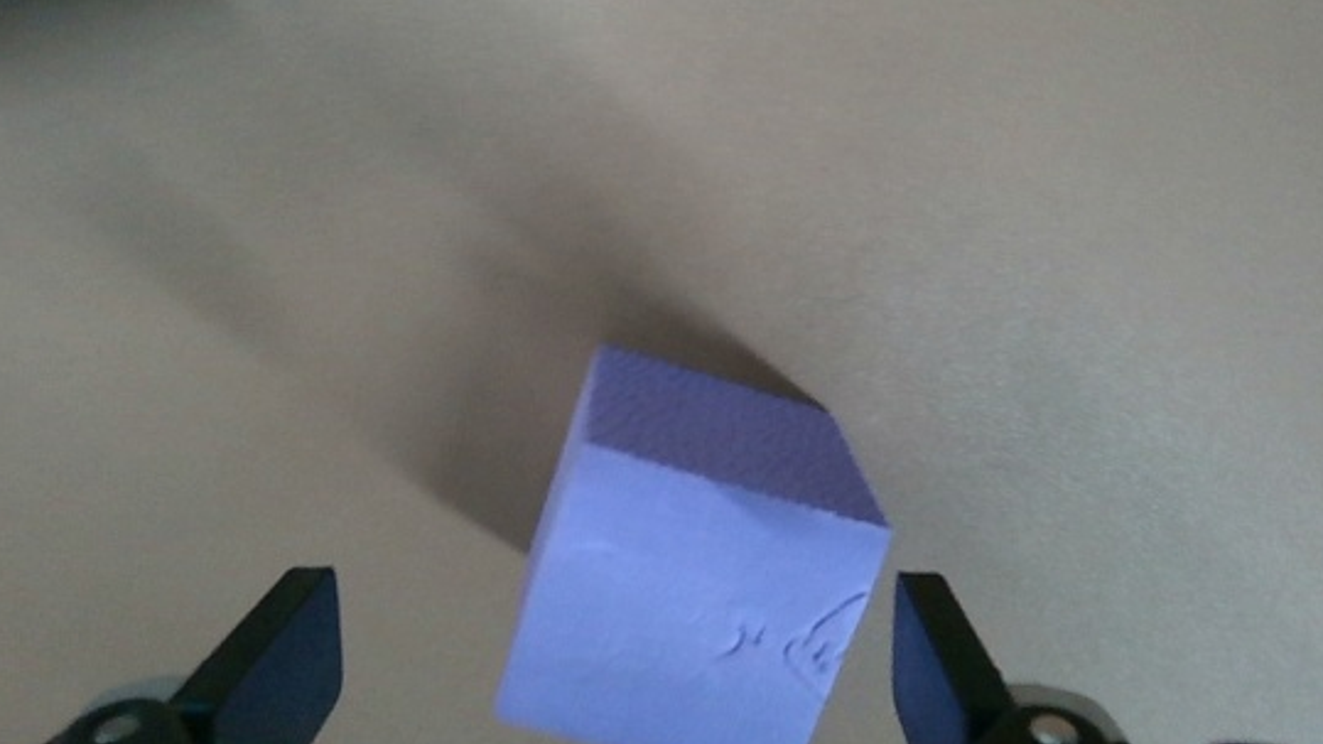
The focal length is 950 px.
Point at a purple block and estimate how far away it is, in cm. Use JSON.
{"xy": [713, 536], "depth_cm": 17.4}
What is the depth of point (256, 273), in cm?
22.0
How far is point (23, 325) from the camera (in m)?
0.221
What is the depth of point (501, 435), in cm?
23.2
